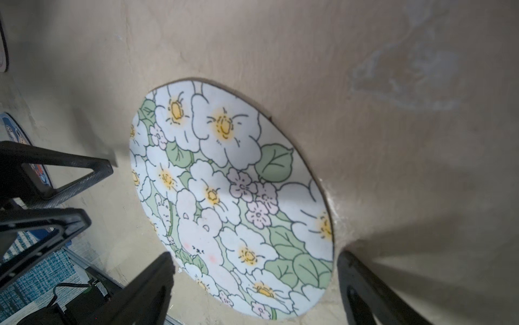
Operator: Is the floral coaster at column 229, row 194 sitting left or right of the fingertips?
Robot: Left, no doubt.
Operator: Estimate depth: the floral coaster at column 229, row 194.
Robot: Around 11.6 centimeters.
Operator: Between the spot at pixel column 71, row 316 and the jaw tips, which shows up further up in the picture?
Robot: In the picture, the jaw tips appear further up.
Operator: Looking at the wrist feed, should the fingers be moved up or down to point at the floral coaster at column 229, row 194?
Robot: Go up.
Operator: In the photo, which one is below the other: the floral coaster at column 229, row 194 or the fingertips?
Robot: In the photo, the fingertips are below the floral coaster at column 229, row 194.
